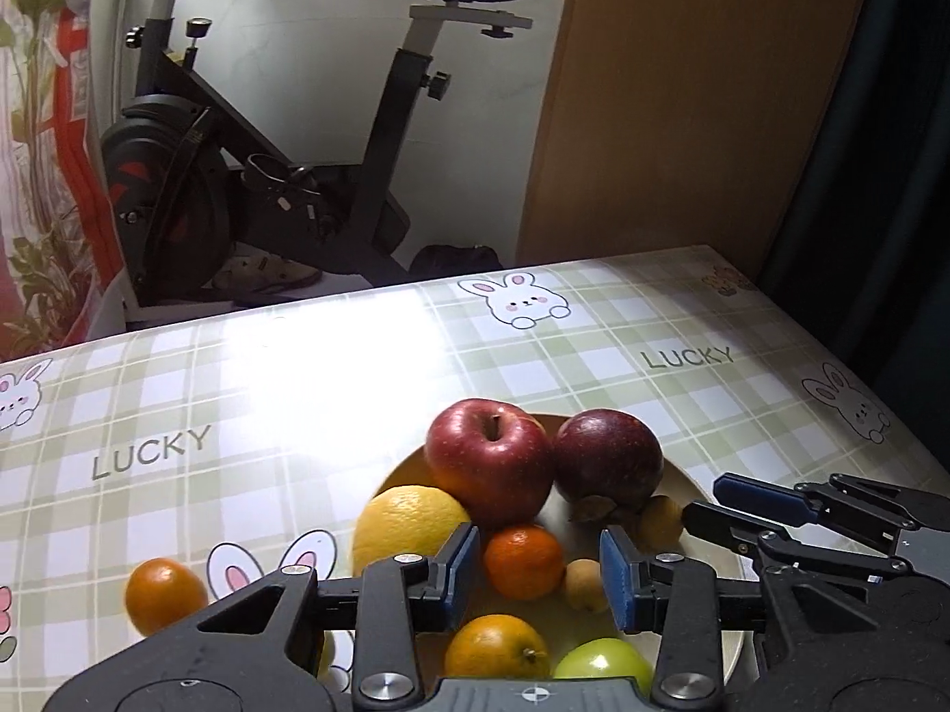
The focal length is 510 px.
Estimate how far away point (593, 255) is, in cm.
60.1
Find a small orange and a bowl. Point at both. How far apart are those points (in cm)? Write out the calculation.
Small orange: at (526, 562), depth: about 21.6 cm
Bowl: at (564, 627), depth: about 22.9 cm
Offset in the image plane: about 4.1 cm
Depth offset = 22.9 - 21.6 = 1.3 cm
Distance = sqrt(offset in the image plane^2 + depth offset^2) = sqrt(4.1^2 + 1.3^2) = 4.3 cm
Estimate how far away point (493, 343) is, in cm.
37.4
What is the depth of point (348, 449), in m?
0.285
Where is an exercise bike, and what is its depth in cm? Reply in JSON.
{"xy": [180, 201], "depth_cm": 80.8}
